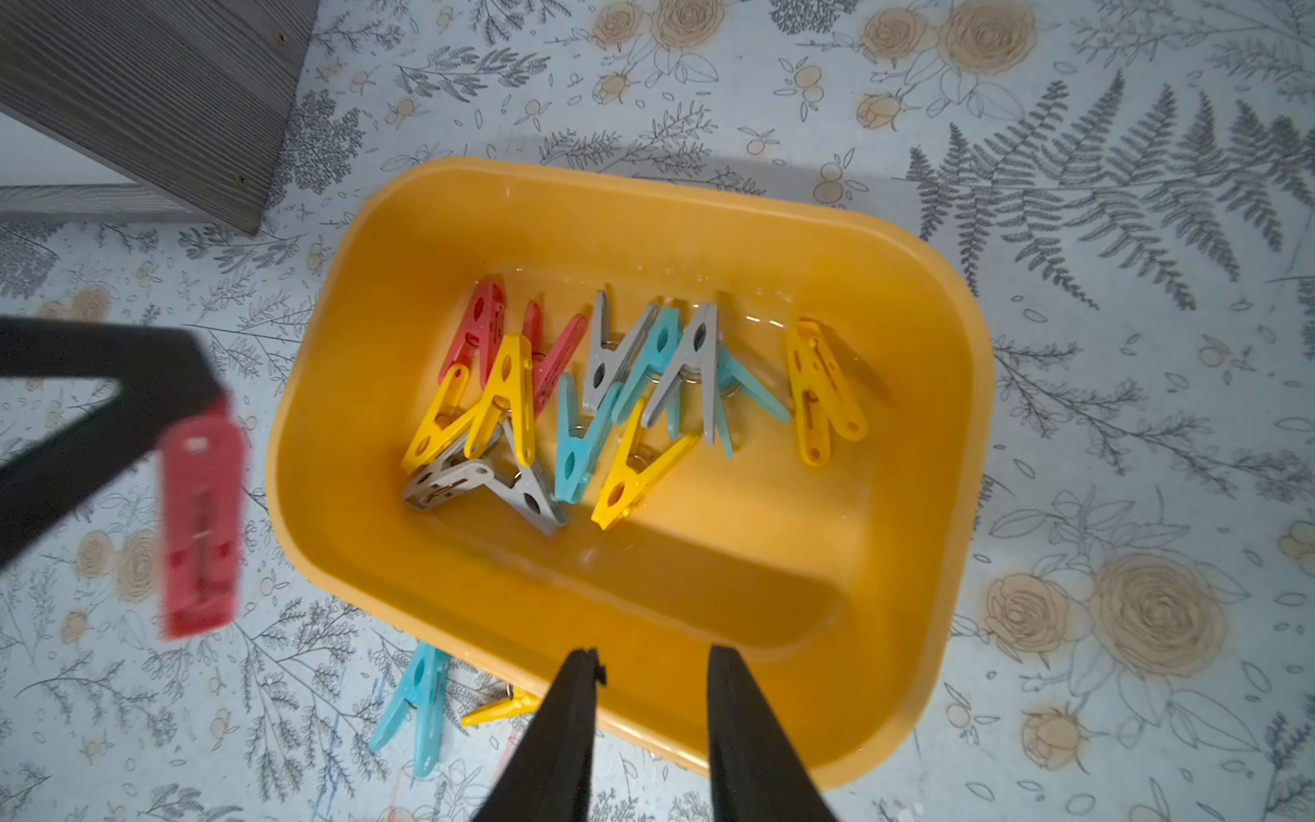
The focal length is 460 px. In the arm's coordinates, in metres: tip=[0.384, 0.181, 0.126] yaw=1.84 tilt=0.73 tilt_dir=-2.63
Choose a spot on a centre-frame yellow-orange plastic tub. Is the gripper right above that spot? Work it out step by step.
Centre-frame yellow-orange plastic tub: at (787, 560)
Where the gripper would land: (707, 602)
Offset right in the image ≈ 0.035 m
Offset up in the image ≈ 0.016 m
Image right, in the arm's axes = (cos(yaw), sin(yaw)) = (cos(1.84), sin(1.84)) = (-0.266, 0.964)
Image up, in the arm's axes = (-sin(yaw), cos(yaw)) = (-0.964, -0.266)
Move = offset right * image right + offset up * image up = 0.035 * (-0.266, 0.964) + 0.016 * (-0.964, -0.266) = (-0.025, 0.029) m
New position = tip + move = (0.384, 0.181) + (-0.025, 0.029) = (0.359, 0.210) m
Distance to move = sqrt((-0.025)^2 + 0.029^2) = 0.038 m
Lined up (within 0.02 m)? 0.038 >= 0.02, so no
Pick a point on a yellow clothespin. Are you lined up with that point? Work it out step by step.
Yellow clothespin: at (819, 386)
Where the gripper would land: (707, 602)
Offset right in the image ≈ 0.049 m
Offset up in the image ≈ 0.080 m
Image right, in the arm's axes = (cos(yaw), sin(yaw)) = (cos(1.84), sin(1.84)) = (-0.266, 0.964)
Image up, in the arm's axes = (-sin(yaw), cos(yaw)) = (-0.964, -0.266)
Move = offset right * image right + offset up * image up = 0.049 * (-0.266, 0.964) + 0.080 * (-0.964, -0.266) = (-0.090, 0.026) m
New position = tip + move = (0.384, 0.181) + (-0.090, 0.026) = (0.294, 0.207) m
Distance to move = sqrt((-0.090)^2 + 0.026^2) = 0.094 m
Lined up (within 0.02 m)? 0.094 >= 0.02, so no
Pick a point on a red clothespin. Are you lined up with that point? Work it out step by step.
Red clothespin: at (481, 323)
Where the gripper would land: (707, 602)
Offset right in the image ≈ -0.110 m
Offset up in the image ≈ 0.122 m
Image right, in the arm's axes = (cos(yaw), sin(yaw)) = (cos(1.84), sin(1.84)) = (-0.266, 0.964)
Image up, in the arm's axes = (-sin(yaw), cos(yaw)) = (-0.964, -0.266)
Move = offset right * image right + offset up * image up = -0.110 * (-0.266, 0.964) + 0.122 * (-0.964, -0.266) = (-0.088, -0.138) m
New position = tip + move = (0.384, 0.181) + (-0.088, -0.138) = (0.296, 0.043) m
Distance to move = sqrt((-0.088)^2 + (-0.138)^2) = 0.164 m
Lined up (within 0.02 m)? 0.164 >= 0.02, so no
